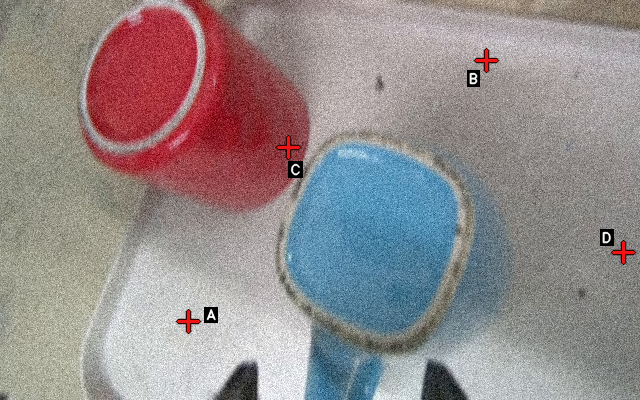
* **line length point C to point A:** 12 centimetres
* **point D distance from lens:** 16 centimetres
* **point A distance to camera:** 24 centimetres
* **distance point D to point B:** 11 centimetres
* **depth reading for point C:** 22 centimetres
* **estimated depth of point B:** 20 centimetres
